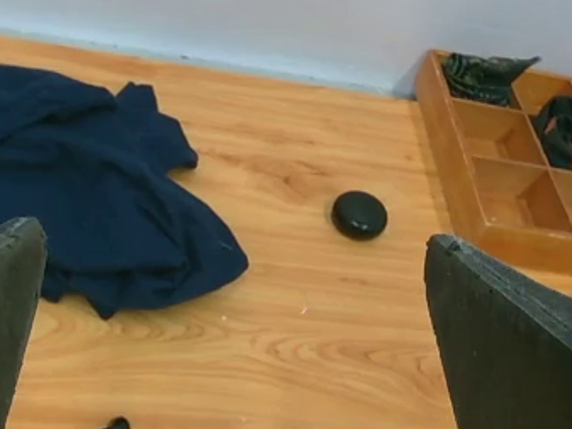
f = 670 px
(1) Is the black case at (360, 214) less than 100 cm from the camera?
Solution: yes
(2) How far away does the point at (78, 378) sit from the point where this was shot, in cm?
Solution: 43.7 cm
(3) Need the farther of the point at (425, 314) and the point at (438, 60) from the camera.
Solution: the point at (438, 60)
(4) What is the distance between the camera and the point at (219, 297), in cm?
Solution: 51.0 cm
(5) How far does the point at (219, 297) sit from the black case at (360, 214), in cm?
Solution: 15.0 cm
